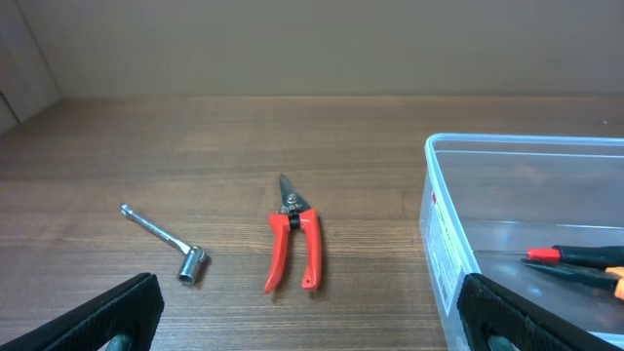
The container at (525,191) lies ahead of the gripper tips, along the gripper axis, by 20.4 cm.
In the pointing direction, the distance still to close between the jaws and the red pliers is 21.4 cm.
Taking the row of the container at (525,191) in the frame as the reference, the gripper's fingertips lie below it.
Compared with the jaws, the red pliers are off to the left.
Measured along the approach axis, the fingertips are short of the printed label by 10.0 cm.
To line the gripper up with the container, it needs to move 21.1 cm to the right.
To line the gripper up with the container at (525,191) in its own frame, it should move 21.1 cm to the right and 7.9 cm down.
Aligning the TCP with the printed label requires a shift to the right.
